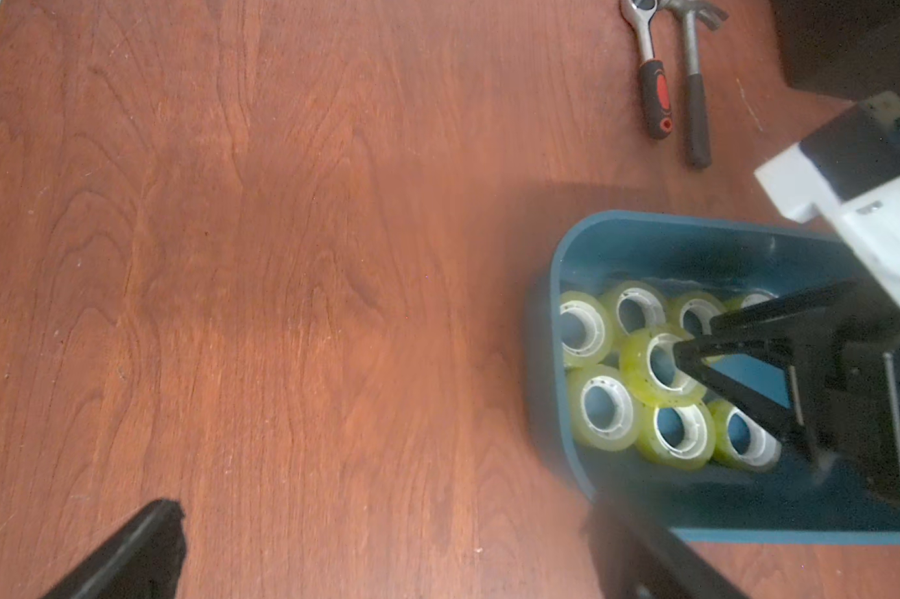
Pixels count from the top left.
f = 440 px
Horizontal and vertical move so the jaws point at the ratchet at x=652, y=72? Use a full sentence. For a straight-on approach to the ratchet at x=652, y=72, shift the end effector 8.6in right and 2.1in up.
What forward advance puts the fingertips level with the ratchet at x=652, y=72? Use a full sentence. Depth-wise, along the approach, the ratchet at x=652, y=72 lies in front of the fingers by 13.1in.
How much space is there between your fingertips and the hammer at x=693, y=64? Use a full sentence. Measured at the fingertips, my distance to the hammer at x=693, y=64 is 17.4in.
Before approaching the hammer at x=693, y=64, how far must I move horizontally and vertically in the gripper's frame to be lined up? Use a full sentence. The alignment correction needed for the hammer at x=693, y=64 in gripper coordinates is 10.4in right and 2.3in up.
